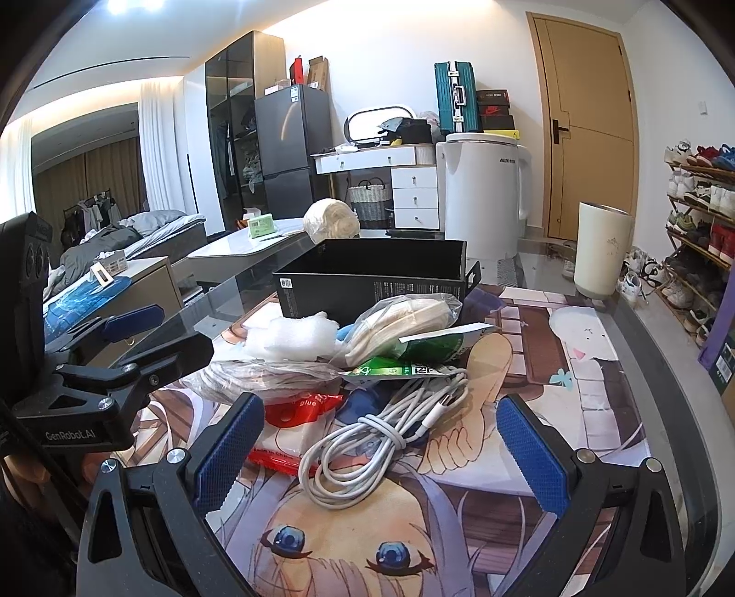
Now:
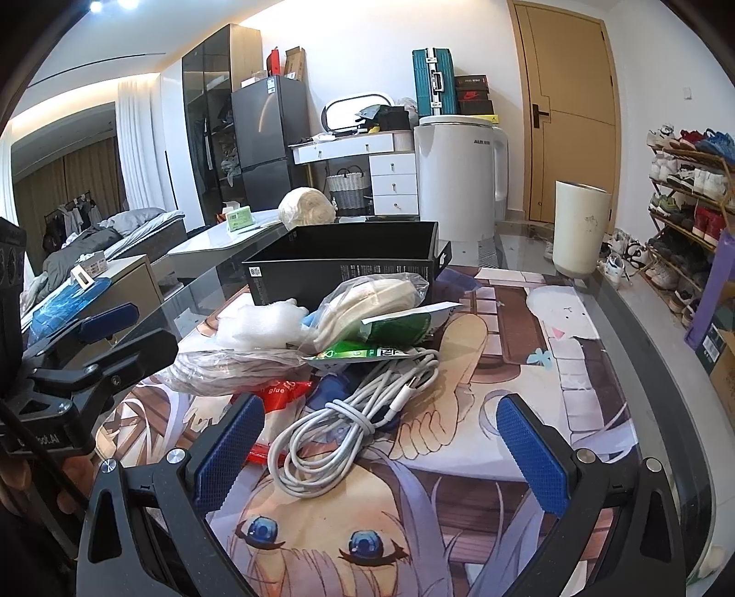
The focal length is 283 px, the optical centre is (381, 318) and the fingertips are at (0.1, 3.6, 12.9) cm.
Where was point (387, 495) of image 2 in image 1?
[415, 507]
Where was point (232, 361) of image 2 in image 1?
[266, 372]
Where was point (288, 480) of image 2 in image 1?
[318, 491]
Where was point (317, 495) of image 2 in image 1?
[346, 506]
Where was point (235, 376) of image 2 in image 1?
[271, 388]
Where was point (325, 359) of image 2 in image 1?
[360, 375]
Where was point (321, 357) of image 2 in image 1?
[357, 373]
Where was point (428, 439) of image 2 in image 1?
[456, 455]
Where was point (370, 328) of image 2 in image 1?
[405, 346]
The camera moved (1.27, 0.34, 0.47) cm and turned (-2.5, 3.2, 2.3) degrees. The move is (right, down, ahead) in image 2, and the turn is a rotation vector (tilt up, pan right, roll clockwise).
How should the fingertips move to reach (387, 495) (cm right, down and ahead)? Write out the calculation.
Same point in image 1: (415, 507)
Lens distortion: too large to triangulate
Estimated depth ≈ 13.3 cm
Right of the camera ≈ 0.3 cm
Down from the camera ≈ 9.7 cm
Offset = (right, down, depth) − fingertips = (0.3, 9.7, 13.3) − (0.1, 3.6, 12.9) = (0.2, 6.1, 0.4) cm
Between the fingers? no
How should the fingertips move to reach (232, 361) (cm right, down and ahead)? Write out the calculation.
Same point in image 1: (266, 372)
Lens distortion: too large to triangulate
Estimated depth ≈ 15.3 cm
Right of the camera ≈ -9.1 cm
Down from the camera ≈ 2.6 cm
Offset = (right, down, depth) − fingertips = (-9.1, 2.6, 15.3) − (0.1, 3.6, 12.9) = (-9.2, -1.0, 2.4) cm
Between the fingers? no
